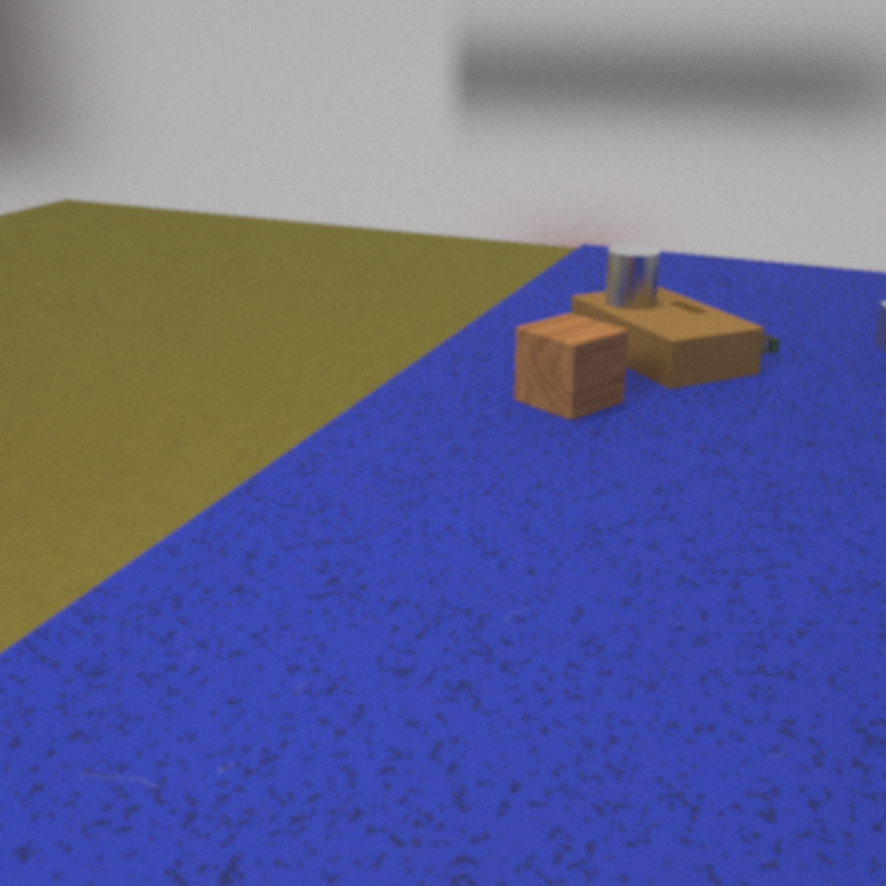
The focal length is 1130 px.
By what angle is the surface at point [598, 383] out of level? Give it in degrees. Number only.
90
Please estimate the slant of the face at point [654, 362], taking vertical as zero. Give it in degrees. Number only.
0
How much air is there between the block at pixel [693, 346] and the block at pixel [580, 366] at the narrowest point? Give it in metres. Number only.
0.04
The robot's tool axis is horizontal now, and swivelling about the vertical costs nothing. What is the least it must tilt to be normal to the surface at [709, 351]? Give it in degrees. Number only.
0
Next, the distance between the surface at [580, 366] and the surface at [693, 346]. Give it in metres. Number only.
0.09
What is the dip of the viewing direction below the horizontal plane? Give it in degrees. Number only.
22
